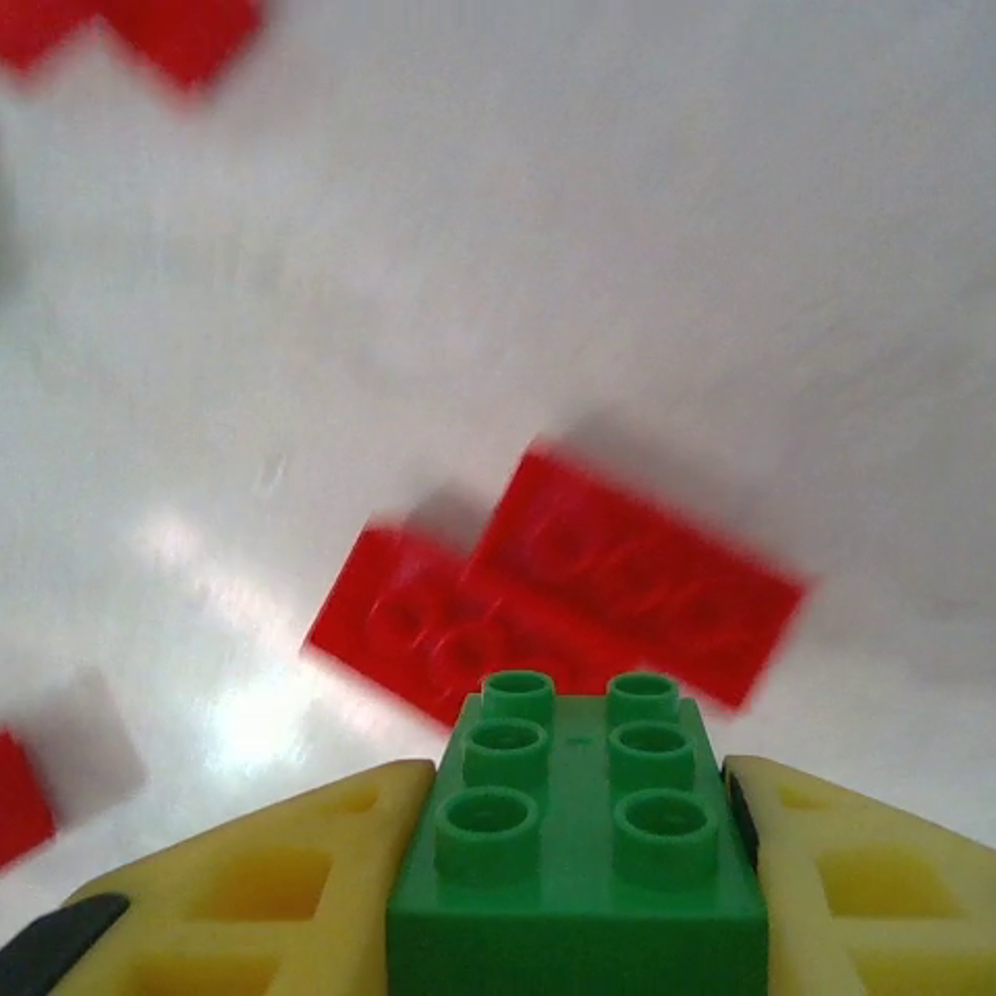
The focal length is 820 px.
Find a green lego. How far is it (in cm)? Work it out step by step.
Pixel: (575, 862)
Edge pixels: (416, 834), (737, 834)
Span in pixels = 737 - 416 = 321 px
Real span ≈ 3.0 cm
Distance from the camera = focal length * real span / span in pixels = 820 * 3.0 / 321 = 7.7 cm
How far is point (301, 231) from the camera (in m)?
0.194
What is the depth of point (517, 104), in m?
0.187
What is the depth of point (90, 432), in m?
0.201
